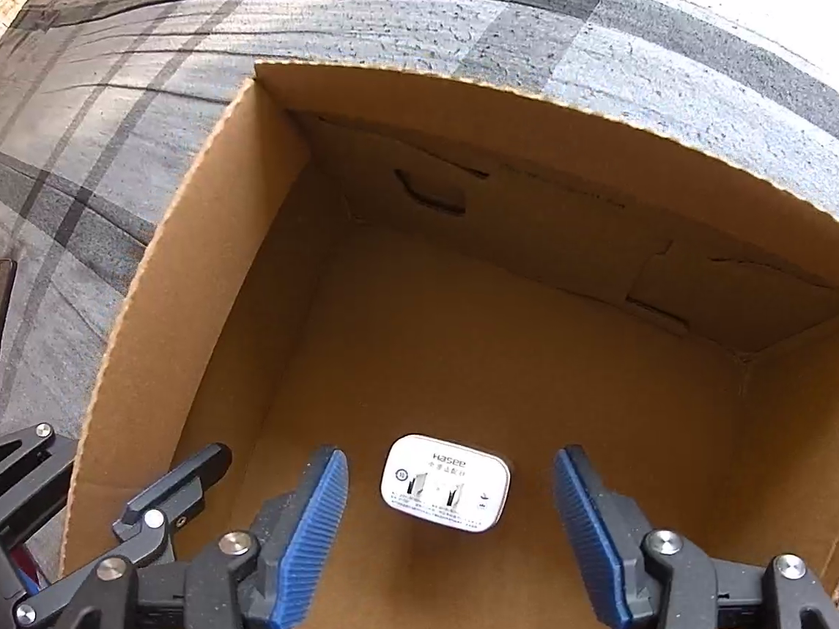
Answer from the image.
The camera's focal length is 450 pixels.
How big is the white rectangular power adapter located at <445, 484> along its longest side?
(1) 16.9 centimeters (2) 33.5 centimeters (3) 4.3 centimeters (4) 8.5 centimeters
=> 3
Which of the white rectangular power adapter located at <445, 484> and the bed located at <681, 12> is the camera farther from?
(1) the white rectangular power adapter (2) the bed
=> 2
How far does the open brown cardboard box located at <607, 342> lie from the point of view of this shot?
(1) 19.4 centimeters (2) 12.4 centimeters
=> 1
